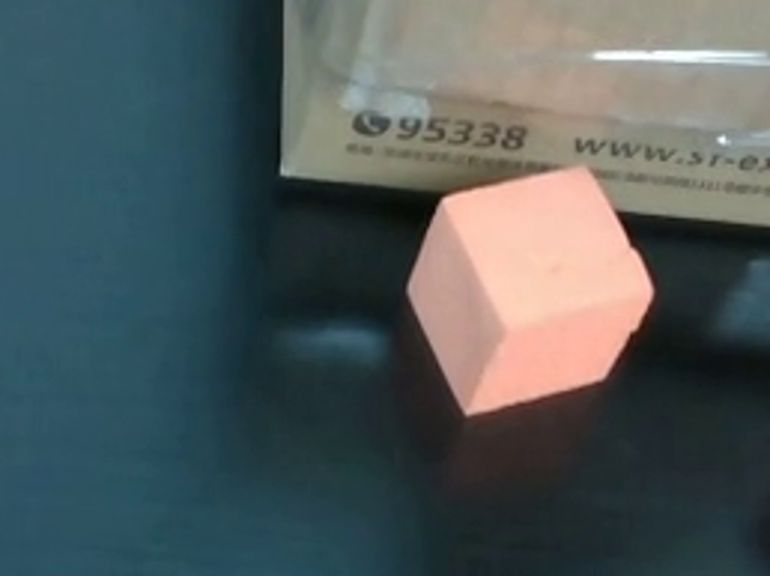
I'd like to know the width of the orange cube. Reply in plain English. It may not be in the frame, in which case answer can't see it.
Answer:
The real width of the orange cube is roughly 2.1 inches.
